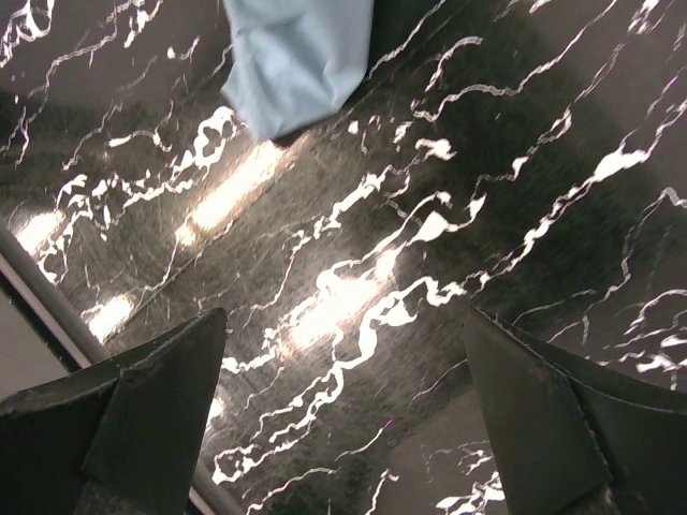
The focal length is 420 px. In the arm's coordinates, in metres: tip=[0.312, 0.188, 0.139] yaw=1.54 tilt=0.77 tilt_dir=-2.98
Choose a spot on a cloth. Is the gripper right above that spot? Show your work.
Cloth: pixel (298, 50)
Where the gripper would land: (382, 268)
Gap right in the image ≈ -0.046 m
Gap up in the image ≈ 0.130 m
Image right, in the arm's axes = (cos(yaw), sin(yaw)) = (cos(1.54), sin(1.54)) = (0.031, 1.000)
Image up, in the arm's axes = (-sin(yaw), cos(yaw)) = (-1.000, 0.031)
Move = gap right × image right + gap up × image up = -0.046 × (0.031, 1.000) + 0.130 × (-1.000, 0.031) = (-0.131, -0.042) m
Goal = tip + move = (0.312, 0.188) + (-0.131, -0.042) = (0.181, 0.146) m
Distance to move = √((-0.131)² + (-0.042)²) = 0.138 m
Lined up (within 0.02 m)? 0.138 ≥ 0.02, so no
